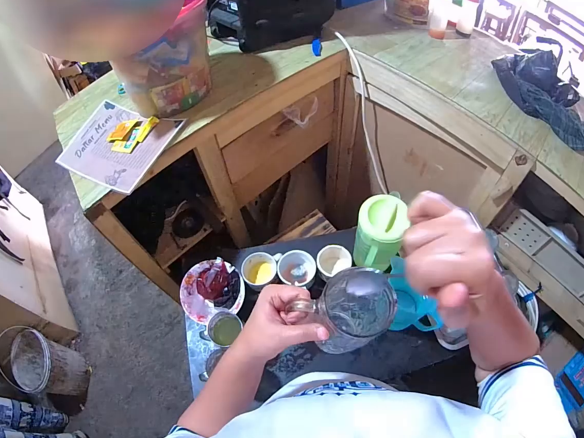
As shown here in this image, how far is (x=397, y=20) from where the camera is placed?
0.898 metres

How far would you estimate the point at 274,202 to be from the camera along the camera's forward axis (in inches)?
43.79

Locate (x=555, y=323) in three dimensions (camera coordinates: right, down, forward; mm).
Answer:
(1202, 514, 1034)

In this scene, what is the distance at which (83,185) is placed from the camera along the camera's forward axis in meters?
0.589

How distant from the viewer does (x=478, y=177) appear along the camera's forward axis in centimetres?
73.8

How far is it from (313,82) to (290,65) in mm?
84

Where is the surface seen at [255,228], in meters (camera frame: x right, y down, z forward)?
(-0.124, 0.032, 1.095)

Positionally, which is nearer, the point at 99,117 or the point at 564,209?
the point at 99,117

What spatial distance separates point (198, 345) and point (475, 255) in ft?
2.260

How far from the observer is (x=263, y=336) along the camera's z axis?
1.044 feet

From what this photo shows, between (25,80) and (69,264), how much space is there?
73.59 inches

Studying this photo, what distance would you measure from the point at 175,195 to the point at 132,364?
1.081m

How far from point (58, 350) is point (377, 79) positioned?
1.826m

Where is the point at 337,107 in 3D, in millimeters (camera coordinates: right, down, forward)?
(145, -359, 972)

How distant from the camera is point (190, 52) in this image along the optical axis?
58.3 cm

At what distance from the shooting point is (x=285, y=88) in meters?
0.751

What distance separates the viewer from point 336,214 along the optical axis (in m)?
1.437

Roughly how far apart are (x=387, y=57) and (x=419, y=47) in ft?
0.462

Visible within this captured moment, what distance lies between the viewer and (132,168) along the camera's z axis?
58.8 centimetres
